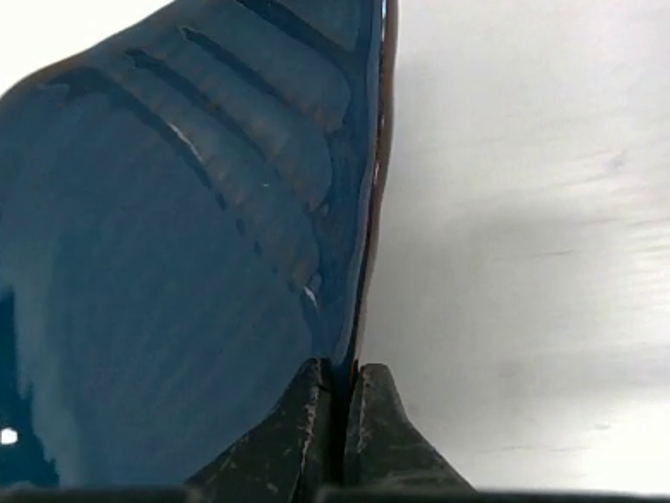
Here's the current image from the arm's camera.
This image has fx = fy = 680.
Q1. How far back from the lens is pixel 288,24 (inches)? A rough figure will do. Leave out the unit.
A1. 6

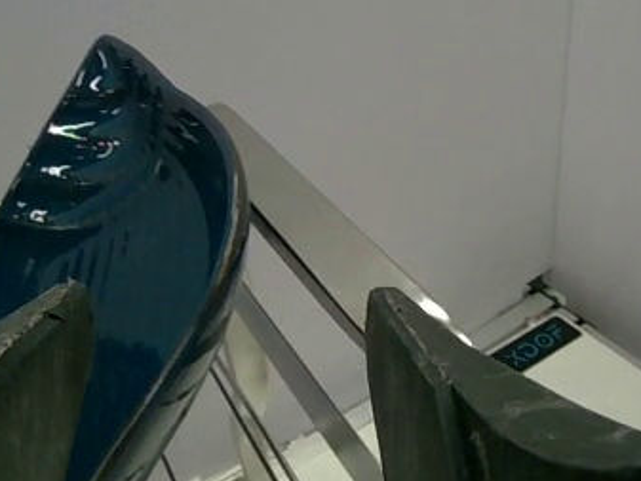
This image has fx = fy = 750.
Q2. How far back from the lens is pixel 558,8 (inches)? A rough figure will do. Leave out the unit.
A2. 24

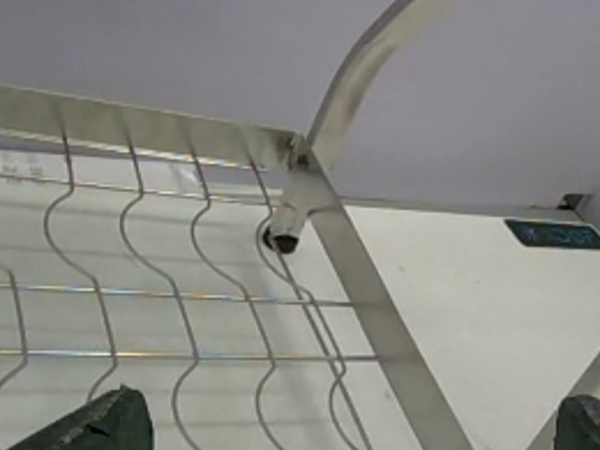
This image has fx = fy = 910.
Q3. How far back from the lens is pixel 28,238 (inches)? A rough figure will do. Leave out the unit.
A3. 20

